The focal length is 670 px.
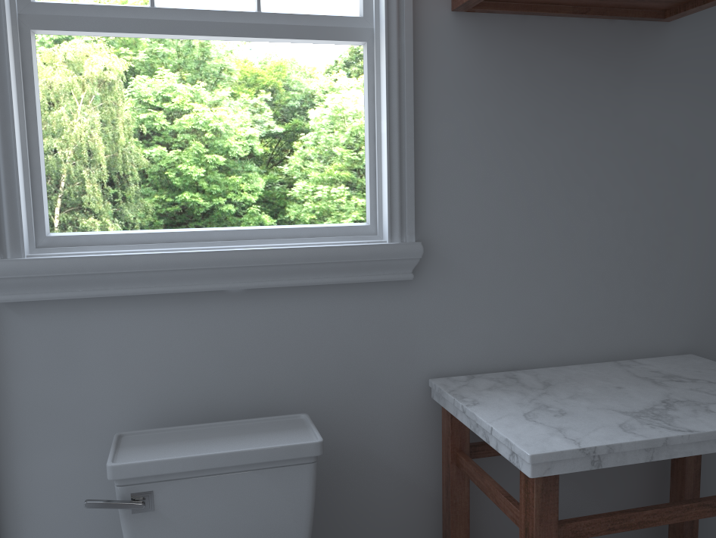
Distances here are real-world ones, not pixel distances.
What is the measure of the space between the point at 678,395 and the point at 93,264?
4.58 ft

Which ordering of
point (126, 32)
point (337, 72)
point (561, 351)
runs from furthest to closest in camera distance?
point (337, 72) > point (561, 351) > point (126, 32)

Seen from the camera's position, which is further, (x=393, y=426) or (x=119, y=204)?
(x=119, y=204)

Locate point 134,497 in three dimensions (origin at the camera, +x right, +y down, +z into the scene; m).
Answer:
(-0.46, 0.47, 1.37)

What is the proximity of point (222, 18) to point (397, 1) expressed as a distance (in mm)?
429

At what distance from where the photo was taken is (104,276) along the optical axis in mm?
1521

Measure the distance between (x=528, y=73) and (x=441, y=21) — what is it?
27cm

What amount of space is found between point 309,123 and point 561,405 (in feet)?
42.5

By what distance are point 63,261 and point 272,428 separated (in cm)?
60

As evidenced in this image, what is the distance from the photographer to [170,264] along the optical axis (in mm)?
1546

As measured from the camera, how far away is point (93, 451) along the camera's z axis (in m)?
1.60

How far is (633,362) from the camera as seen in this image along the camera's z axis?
190 cm

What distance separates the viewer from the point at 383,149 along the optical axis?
5.58ft

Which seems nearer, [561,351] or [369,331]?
[369,331]

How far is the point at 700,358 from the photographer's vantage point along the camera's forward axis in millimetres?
1930

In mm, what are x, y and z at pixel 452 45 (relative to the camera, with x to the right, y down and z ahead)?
(242, -568, 1712)

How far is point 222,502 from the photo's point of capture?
1.42 m

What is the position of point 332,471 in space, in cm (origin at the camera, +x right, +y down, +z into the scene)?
(-7, 53, 176)

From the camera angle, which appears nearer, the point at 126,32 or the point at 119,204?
the point at 126,32

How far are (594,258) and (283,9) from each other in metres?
13.5

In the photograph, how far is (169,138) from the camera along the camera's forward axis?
44.4 ft

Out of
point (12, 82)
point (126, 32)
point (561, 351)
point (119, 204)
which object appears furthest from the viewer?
point (119, 204)

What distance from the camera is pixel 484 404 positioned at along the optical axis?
1565mm
